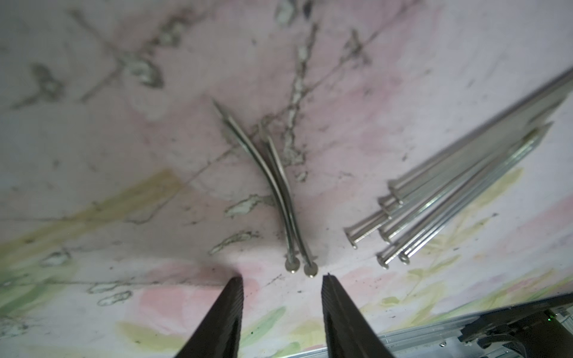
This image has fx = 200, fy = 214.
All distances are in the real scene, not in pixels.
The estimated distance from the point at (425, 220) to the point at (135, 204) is 0.119 meters.
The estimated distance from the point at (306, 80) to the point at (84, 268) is 0.095 meters.
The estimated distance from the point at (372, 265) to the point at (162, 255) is 0.106 meters.
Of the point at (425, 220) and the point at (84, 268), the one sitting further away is the point at (425, 220).
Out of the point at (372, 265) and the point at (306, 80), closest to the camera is the point at (306, 80).
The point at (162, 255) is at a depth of 0.075 meters.
